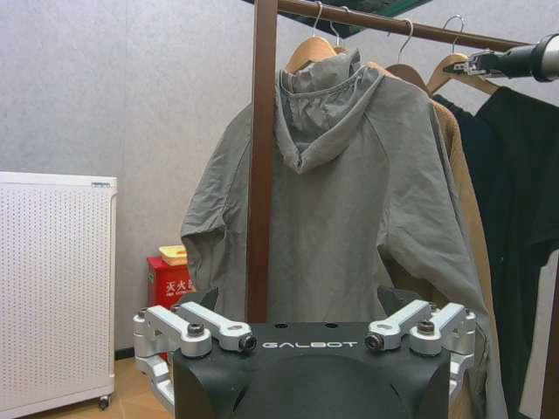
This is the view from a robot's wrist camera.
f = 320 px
**Question:** What's the camera depth reading for the small red box seen at (168, 279)?
**Answer:** about 5.2 ft

**Question:** the depth at the spot at pixel (381, 51)?
**Answer:** about 6.1 ft

**Question:** Which is further off, the spot at pixel (46, 334) or the spot at pixel (122, 249)?
**Answer:** the spot at pixel (122, 249)

**Question:** From the camera, how far is the spot at pixel (87, 22)?
**Answer:** about 5.0 ft

**Question:** Depth estimate for the spot at pixel (157, 43), please.
**Answer:** about 5.5 ft

**Question:** Let me know the depth of the spot at pixel (130, 86).
**Answer:** about 5.4 ft

**Question:** At what distance from the camera does the spot at pixel (73, 156) appear?
**Answer:** about 5.1 ft

